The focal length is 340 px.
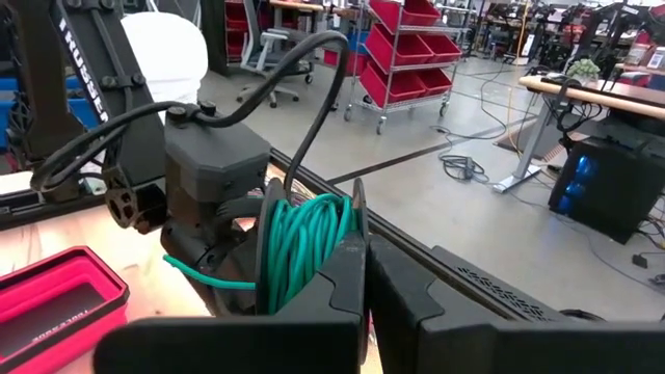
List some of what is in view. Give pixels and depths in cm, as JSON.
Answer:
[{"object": "teal coil", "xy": [303, 244], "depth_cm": 10.7}]

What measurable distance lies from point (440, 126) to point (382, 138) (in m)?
0.81

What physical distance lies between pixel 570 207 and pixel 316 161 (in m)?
1.74

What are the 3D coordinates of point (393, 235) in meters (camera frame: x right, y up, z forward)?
(0.093, -0.073, 0.531)

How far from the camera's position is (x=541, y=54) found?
4.81 meters

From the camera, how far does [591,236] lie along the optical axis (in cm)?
199.4

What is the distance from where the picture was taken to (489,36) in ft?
17.56

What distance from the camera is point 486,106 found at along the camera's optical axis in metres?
4.13

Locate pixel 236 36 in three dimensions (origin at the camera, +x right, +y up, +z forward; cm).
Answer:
(-129.6, 201.4, 444.4)

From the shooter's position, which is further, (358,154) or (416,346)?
(358,154)

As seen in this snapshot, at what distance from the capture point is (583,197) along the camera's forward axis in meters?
2.07

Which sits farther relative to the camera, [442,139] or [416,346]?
[442,139]

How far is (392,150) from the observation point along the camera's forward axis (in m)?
2.89

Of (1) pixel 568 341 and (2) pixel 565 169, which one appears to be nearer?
(1) pixel 568 341

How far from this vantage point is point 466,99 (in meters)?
4.36

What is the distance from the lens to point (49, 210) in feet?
1.66

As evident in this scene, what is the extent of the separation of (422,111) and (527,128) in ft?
3.65

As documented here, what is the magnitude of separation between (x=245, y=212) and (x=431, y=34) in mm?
3478
